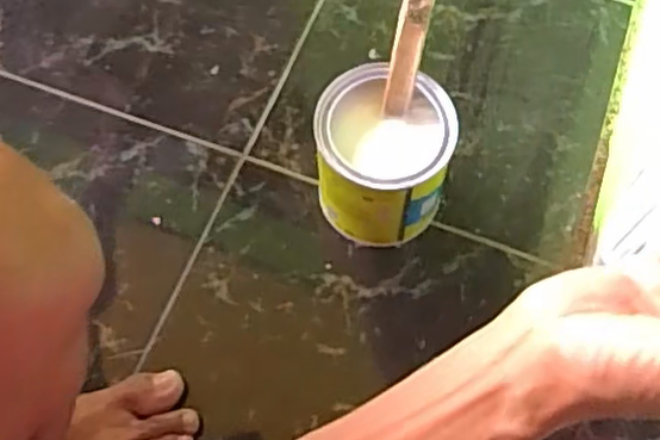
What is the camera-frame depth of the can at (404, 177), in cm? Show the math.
Edge pixels: (380, 61), (380, 248)
Real size parallel to the image plane ≈ 15.2 cm
Size in pixels = 248 − 61 = 187 px
Focal length ≈ 760 px
Distance from the camera = focal length × real size / size in pixels = 760 × 15.2 / 187 = 61.8 cm
